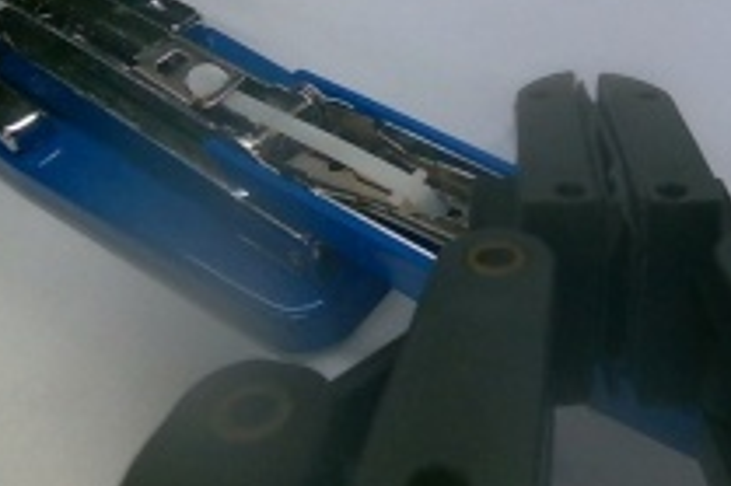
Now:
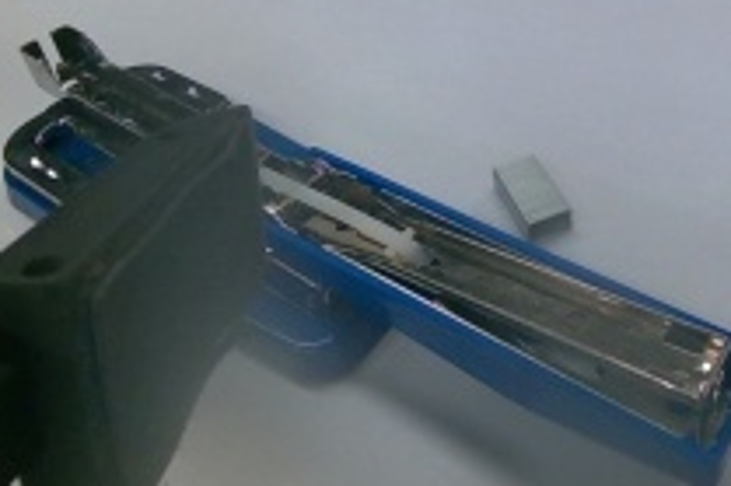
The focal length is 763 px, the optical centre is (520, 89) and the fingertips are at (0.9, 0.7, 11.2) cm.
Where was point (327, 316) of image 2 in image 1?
[316, 275]
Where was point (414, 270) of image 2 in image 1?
[426, 222]
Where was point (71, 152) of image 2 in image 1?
[8, 70]
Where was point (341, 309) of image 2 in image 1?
[332, 266]
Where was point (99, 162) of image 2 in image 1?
[42, 83]
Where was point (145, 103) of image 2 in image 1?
[98, 16]
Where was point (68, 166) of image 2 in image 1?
[4, 86]
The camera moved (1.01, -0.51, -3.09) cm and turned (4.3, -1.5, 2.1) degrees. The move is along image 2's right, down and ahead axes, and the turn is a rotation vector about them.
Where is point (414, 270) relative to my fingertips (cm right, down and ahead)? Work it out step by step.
Match in image 1: (426, 222)
Lens distortion: small
With the camera's turn undone = (426, 222) rotated by (-4.3, 1.5, -2.1) degrees = (451, 284)
Disparity in x = 451 - 414 = 37 px
Pixels from centre = 451 - 520 = -69 px
Depth = (focal length * move right - pixels from centre * move ahead) / disparity = (763 * 1.01 - (-69) * (-3.09)) / 37 = (770.63 - 213.21) / 37 = 557.42 / 37 = 15.1 cm
Right of the camera = (x - centre x) * depth / focal length = (414 - 520) * 15.1 / 763 = -2.1 cm
Down from the camera = (y - centre y) * depth / focal length = (270 - 89) * 15.1 / 763 = 3.6 cm
From the fingertips = (right, down, depth) - fingertips = (-2.1, 3.6, 15.1) - (0.9, 0.7, 11.2) = (-3.0, 2.9, 3.9) cm
Between the fingers? no
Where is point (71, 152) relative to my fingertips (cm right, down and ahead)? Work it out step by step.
Match in image 1: (8, 70)
Lens distortion: small
With the camera's turn undone = (8, 70) rotated by (-4.3, 1.5, -2.1) degrees = (36, 145)
Disparity in x = 36 - 71 = -35 px
Pixels from centre = 36 - 520 = -484 px
Depth = (focal length * move right - pixels from centre * move ahead) / disparity = (763 * 1.01 - (-484) * (-3.09)) / (-35) = (770.63 - 1495.56) / (-35) = -724.93 / (-35) = 20.7 cm
Right of the camera = (x - centre x) * depth / focal length = (71 - 520) * 20.7 / 763 = -12.2 cm
Down from the camera = (y - centre y) * depth / focal length = (152 - 89) * 20.7 / 763 = 1.7 cm
From the fingertips = (right, down, depth) - fingertips = (-12.2, 1.7, 20.7) - (0.9, 0.7, 11.2) = (-13.1, 1.0, 9.5) cm
Between the fingers? no
